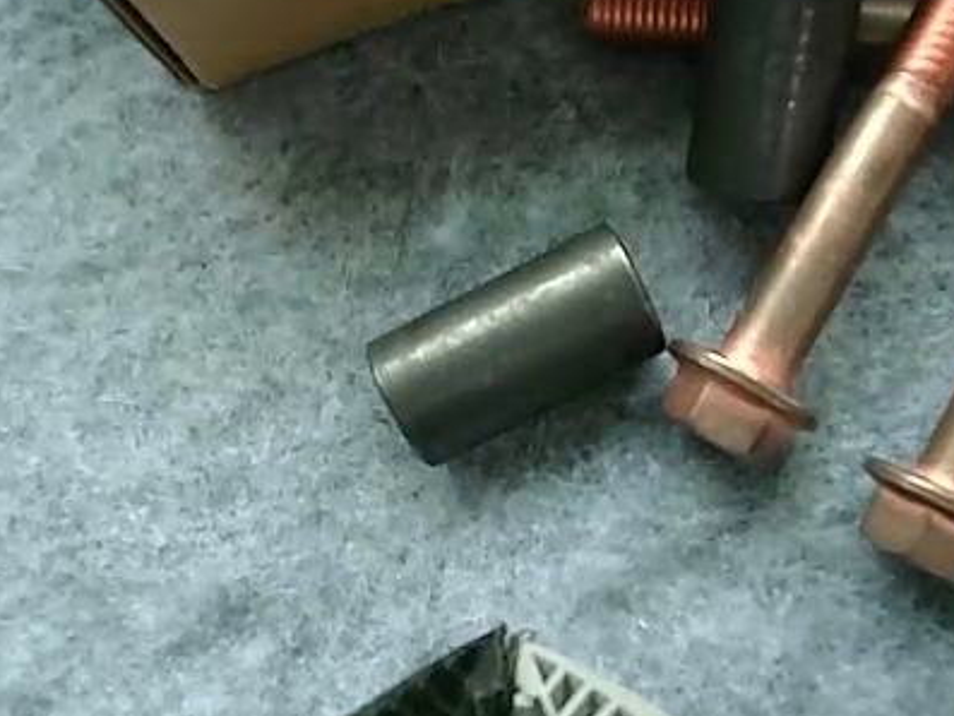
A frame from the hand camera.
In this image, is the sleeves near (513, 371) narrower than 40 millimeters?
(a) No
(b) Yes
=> (b) Yes
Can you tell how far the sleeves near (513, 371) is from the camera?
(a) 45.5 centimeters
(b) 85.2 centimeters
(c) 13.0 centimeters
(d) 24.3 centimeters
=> (c) 13.0 centimeters
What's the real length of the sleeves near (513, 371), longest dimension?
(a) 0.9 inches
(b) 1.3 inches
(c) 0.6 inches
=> (b) 1.3 inches
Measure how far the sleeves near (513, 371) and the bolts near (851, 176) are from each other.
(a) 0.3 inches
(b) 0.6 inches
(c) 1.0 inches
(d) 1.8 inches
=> (d) 1.8 inches
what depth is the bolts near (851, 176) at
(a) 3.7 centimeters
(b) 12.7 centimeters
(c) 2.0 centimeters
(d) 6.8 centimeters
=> (b) 12.7 centimeters
